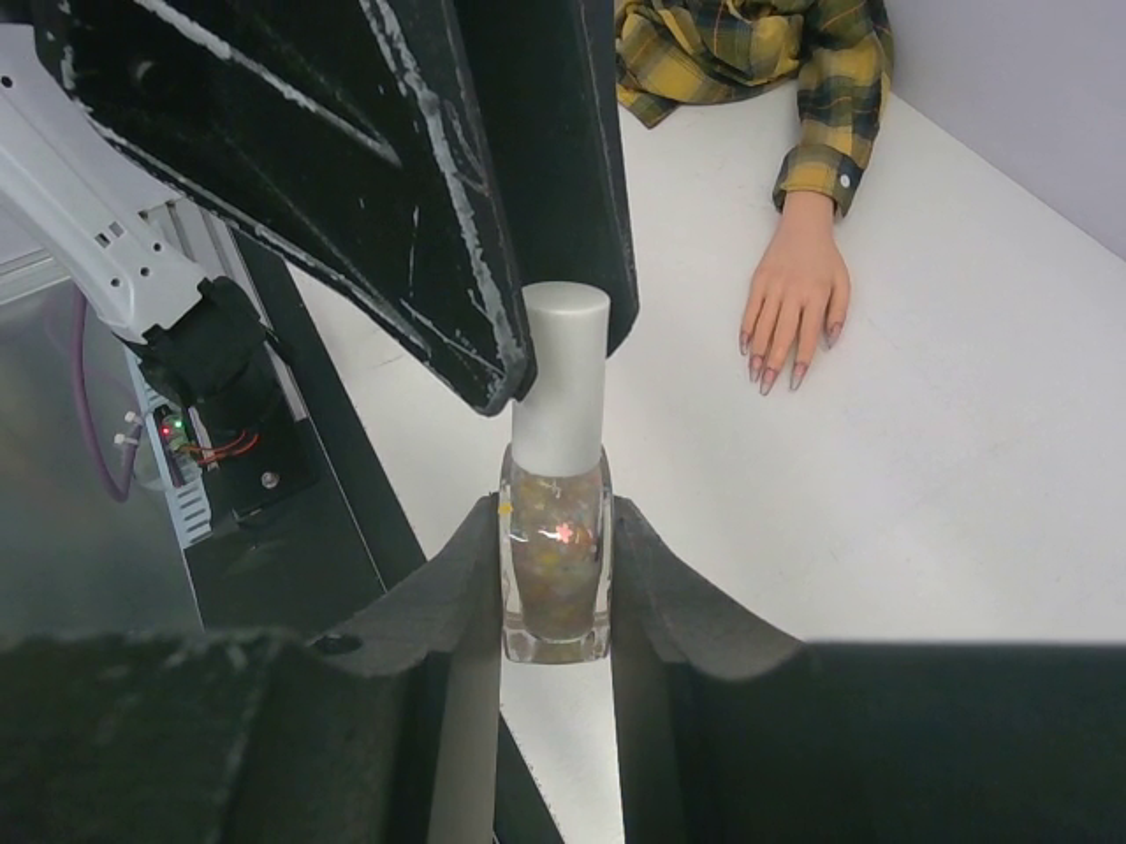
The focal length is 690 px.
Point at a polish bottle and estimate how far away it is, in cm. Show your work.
Pixel: (556, 572)
Edge pixels: (556, 283), (556, 663)
Size in the image = 663 - 283 = 380 px
Actual size: about 6.8 cm
Distance from the camera = focal length * actual size / size in the image = 690 * 6.8 / 380 = 12.3 cm
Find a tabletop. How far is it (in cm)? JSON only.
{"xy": [986, 493], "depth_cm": 53.4}
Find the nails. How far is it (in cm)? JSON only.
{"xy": [767, 380], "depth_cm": 58.8}
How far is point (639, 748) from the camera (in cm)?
7.9
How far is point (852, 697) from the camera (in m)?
0.032
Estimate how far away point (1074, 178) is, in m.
0.658
